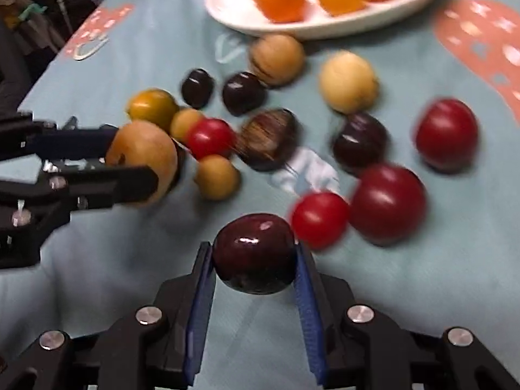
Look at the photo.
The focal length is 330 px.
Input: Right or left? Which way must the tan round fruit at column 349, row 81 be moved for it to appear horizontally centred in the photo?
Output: left
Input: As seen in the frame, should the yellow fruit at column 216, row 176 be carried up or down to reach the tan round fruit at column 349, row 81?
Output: up
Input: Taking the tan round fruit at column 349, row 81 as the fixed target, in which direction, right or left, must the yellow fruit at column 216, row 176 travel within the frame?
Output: right
